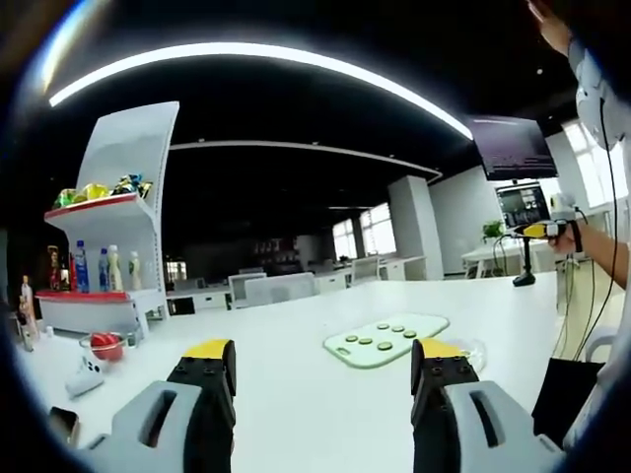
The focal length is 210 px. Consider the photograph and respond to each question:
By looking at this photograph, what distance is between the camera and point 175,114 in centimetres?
89.8

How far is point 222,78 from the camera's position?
1.557 metres

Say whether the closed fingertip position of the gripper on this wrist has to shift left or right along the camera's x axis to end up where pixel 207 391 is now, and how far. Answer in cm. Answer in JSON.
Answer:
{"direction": "left", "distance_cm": 4.0}

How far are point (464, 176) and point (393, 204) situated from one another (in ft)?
6.514

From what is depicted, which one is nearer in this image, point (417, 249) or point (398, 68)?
point (398, 68)

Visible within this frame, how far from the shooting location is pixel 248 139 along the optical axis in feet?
8.843

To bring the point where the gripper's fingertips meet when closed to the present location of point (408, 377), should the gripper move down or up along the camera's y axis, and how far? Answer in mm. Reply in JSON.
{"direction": "down", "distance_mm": 161}

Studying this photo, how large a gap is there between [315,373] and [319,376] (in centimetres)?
1.5

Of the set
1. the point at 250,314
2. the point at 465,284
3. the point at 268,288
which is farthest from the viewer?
the point at 268,288

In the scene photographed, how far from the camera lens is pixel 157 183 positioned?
816 mm

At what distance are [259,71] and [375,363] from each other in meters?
2.523

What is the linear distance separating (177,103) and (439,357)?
161.9 cm

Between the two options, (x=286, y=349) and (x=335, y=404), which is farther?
(x=286, y=349)

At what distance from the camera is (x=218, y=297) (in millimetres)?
2127

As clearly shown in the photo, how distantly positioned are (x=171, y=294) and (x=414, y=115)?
429.6 cm

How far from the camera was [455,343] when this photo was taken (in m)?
0.304

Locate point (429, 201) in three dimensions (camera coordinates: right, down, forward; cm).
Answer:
(254.5, -91.7, 440.2)

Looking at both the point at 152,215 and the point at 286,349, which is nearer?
the point at 286,349

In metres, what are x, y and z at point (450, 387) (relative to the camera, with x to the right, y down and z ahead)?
(0.046, 0.053, 0.050)

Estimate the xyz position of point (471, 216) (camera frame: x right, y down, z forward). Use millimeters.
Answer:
(3497, -560, 3918)

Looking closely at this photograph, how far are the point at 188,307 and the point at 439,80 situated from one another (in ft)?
14.059

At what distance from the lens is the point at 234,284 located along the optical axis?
2.122 m

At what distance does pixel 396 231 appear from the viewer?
187.90 inches

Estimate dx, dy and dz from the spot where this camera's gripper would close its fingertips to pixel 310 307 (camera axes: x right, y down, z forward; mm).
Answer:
(-49, 253, 777)

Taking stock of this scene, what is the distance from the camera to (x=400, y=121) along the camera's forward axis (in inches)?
107.84

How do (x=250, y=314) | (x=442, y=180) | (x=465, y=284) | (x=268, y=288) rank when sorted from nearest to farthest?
1. (x=465, y=284)
2. (x=250, y=314)
3. (x=268, y=288)
4. (x=442, y=180)

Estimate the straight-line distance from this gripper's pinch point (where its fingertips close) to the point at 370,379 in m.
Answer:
0.238
